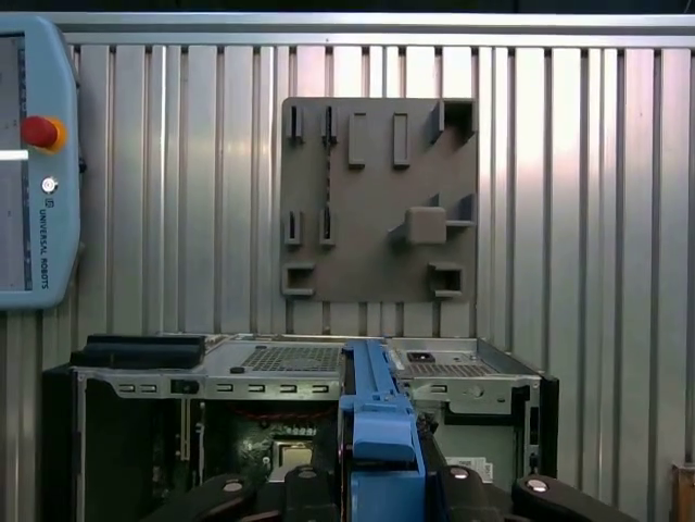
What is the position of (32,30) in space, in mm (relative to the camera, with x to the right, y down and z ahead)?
(-314, -233, 423)

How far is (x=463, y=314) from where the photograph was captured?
0.463 meters

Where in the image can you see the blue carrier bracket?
(381, 435)

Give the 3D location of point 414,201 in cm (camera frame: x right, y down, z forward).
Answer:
(7.0, -6.8, 45.5)

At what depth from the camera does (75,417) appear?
0.299m

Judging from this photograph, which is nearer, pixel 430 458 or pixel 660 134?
pixel 430 458

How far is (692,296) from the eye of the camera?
46.3 centimetres

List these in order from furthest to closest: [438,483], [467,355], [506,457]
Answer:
[467,355] → [506,457] → [438,483]

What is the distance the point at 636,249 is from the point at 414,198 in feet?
0.821

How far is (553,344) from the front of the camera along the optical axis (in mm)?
464

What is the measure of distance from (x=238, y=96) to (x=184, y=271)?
199 mm

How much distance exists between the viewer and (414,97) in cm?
46.3

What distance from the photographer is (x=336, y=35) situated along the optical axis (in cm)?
46.3

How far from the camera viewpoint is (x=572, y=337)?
46.4cm

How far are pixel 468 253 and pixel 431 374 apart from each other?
190 millimetres

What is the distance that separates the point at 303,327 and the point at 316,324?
15 millimetres

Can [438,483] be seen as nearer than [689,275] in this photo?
Yes

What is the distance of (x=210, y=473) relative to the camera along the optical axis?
39.2 centimetres
